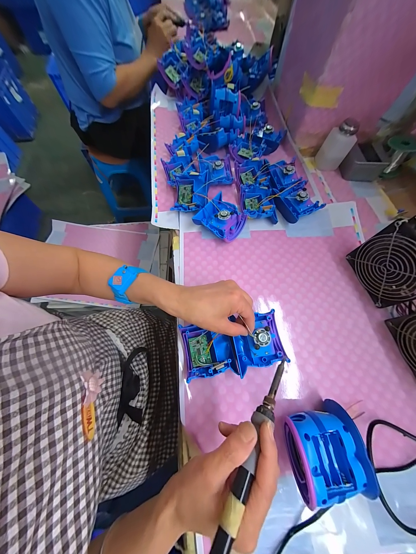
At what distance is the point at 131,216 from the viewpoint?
3.917ft

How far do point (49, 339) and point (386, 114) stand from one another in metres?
0.805

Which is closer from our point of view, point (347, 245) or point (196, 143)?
point (347, 245)

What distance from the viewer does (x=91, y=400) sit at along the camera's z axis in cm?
19.9

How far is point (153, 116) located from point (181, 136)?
0.553 feet

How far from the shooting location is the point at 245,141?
482 millimetres

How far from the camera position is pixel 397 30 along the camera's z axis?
32.6 centimetres

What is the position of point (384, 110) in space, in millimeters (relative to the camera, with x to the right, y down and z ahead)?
(429, -405, 434)

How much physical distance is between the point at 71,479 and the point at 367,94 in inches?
32.02

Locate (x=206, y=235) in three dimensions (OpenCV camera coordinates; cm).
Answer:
(-0.3, -9.3, 39.7)

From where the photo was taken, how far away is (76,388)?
0.187m

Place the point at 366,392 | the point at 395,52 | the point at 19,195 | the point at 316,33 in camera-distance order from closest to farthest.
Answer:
the point at 366,392
the point at 395,52
the point at 316,33
the point at 19,195

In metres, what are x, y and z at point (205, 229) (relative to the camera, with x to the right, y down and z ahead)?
(-0.006, -0.106, 0.401)

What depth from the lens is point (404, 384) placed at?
292 mm

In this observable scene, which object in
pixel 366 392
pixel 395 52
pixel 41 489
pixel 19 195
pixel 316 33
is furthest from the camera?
pixel 19 195

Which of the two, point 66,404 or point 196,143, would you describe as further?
point 196,143

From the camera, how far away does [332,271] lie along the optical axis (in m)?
0.373

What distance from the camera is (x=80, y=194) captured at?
1.500m

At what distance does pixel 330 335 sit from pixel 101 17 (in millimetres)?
1012

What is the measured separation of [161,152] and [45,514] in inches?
25.15

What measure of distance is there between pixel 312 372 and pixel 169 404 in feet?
1.069

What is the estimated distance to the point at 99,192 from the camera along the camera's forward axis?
1.413 m

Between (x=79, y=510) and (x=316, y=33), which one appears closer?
(x=79, y=510)
